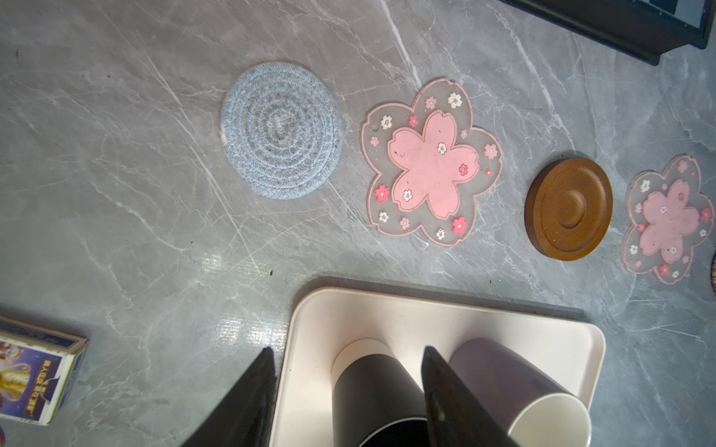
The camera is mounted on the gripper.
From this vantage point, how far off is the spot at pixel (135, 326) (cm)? 21.9 cm.
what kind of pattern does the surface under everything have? it has a marble-like pattern with pale veins running through it.
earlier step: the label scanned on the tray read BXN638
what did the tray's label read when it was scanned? it read BXN638
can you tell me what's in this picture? it's a view over a grey surface with a round blue-grey coaster, two pink flower-shaped coasters, a round brown piece, a colourful box at the edge and a cream tray holding a dark cup and a purplish one, with dark gripper fingers in front.
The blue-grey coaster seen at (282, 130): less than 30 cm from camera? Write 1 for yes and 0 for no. 1
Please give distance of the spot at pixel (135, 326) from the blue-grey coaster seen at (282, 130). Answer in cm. 20.5 cm.
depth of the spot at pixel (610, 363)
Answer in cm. 33.0 cm.
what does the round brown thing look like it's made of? it looks like it's made of wood.
